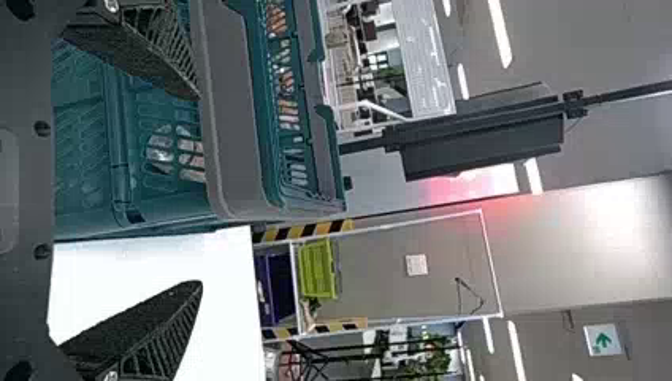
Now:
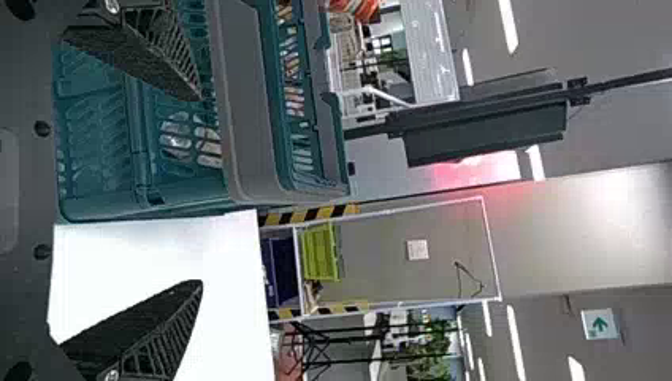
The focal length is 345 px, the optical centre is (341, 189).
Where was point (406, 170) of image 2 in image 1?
[403, 184]
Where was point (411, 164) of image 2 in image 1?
[408, 178]
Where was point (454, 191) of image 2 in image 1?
[449, 205]
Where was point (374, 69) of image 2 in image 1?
[371, 84]
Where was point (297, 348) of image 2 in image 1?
[294, 368]
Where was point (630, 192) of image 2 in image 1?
[629, 206]
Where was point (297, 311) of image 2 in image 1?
[294, 330]
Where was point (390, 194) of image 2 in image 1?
[388, 208]
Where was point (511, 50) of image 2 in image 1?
[505, 63]
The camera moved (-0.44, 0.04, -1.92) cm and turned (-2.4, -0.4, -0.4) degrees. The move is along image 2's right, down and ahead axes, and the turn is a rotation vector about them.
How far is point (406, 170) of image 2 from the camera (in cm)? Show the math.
Match in image 1: (403, 184)
Lens distortion: small
Without the rotation = (403, 184) rotated by (2.4, 0.4, 0.4) degrees = (406, 170)
Shift in x = 406 - 406 = 0 px, too small to triangulate
Depth by eye ~ 229.5 cm
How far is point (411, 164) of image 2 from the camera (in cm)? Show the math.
Match in image 1: (408, 178)
Lens distortion: small
Without the rotation = (408, 178) rotated by (2.4, 0.4, 0.4) degrees = (411, 164)
Shift in x = 411 - 411 = 0 px, too small to triangulate
Depth by eye ~ 167.3 cm
